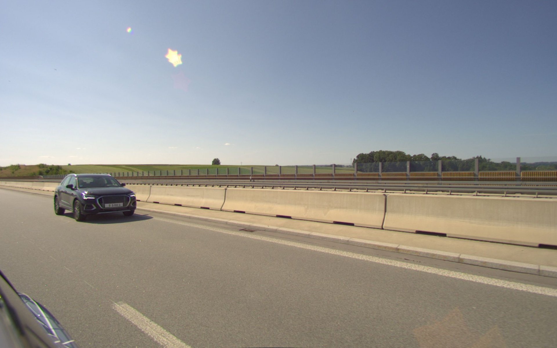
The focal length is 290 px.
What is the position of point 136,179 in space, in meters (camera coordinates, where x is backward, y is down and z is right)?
(-49.16, 0.99, -23.34)

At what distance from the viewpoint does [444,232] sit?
590 centimetres

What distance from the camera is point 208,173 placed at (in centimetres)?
3635

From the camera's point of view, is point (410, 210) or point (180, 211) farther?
point (180, 211)

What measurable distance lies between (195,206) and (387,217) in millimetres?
7667

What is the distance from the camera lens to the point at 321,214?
26.0 ft

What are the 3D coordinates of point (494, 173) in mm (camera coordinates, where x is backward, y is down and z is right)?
(-17181, 53, 13082)

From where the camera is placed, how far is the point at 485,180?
17489 millimetres

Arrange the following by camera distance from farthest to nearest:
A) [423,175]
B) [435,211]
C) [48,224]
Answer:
[423,175] → [48,224] → [435,211]

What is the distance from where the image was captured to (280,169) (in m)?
28.3

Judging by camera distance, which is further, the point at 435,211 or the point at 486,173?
the point at 486,173

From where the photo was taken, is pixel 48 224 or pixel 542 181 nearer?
pixel 48 224

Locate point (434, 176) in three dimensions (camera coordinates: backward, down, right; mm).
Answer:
(-19261, 198, 10692)

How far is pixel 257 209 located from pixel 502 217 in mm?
6350

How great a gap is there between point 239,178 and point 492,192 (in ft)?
73.9

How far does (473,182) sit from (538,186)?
10.1ft

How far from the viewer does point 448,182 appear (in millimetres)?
17750

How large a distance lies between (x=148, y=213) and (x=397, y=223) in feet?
31.6

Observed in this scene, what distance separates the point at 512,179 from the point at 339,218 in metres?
15.1

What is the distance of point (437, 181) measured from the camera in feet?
63.1

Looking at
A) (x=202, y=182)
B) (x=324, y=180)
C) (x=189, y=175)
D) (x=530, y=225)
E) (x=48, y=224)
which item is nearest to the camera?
(x=530, y=225)

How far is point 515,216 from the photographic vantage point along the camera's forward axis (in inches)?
210

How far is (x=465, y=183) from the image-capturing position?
17.2 m
